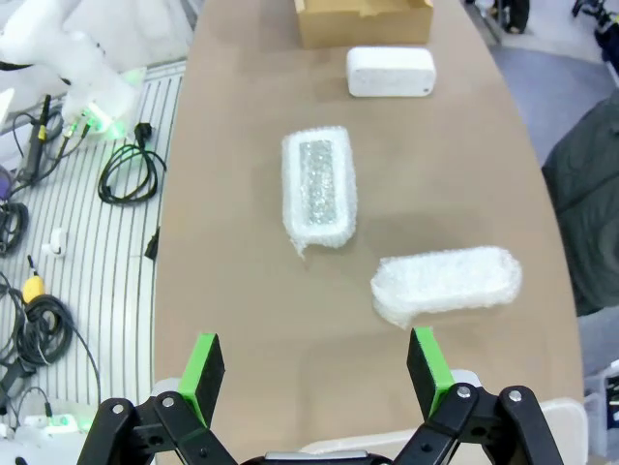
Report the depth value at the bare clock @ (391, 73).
481 millimeters
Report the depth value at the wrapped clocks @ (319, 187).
422 millimeters
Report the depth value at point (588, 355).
1172 millimeters
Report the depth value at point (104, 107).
679 millimeters
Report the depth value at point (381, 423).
380 millimeters
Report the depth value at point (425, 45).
577 millimeters
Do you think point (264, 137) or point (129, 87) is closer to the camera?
Point (264, 137)
